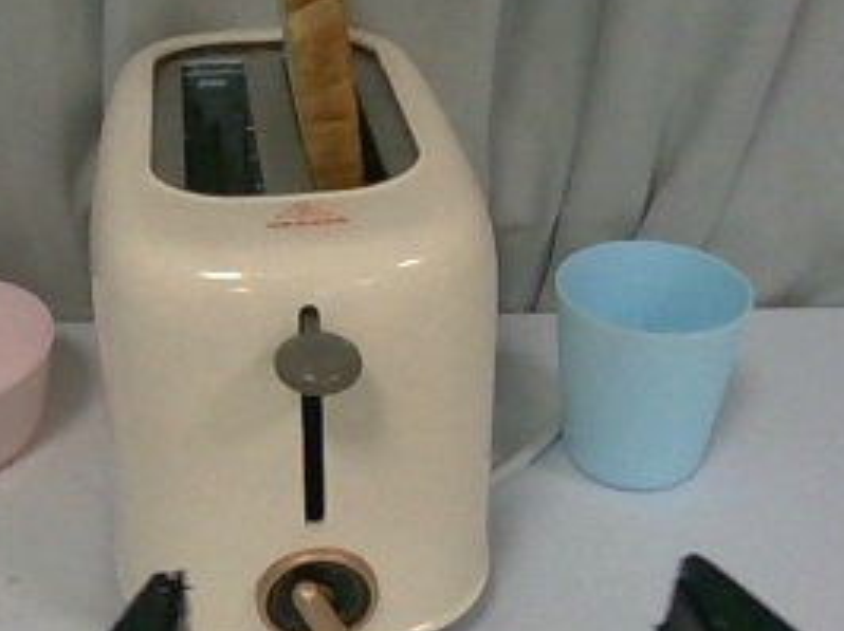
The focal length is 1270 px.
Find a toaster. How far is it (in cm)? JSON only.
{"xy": [299, 337], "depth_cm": 35.0}
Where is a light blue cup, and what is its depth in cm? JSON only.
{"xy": [623, 388], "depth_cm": 48.7}
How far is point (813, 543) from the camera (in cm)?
48.8
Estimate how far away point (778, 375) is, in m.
0.586
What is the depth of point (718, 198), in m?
0.581
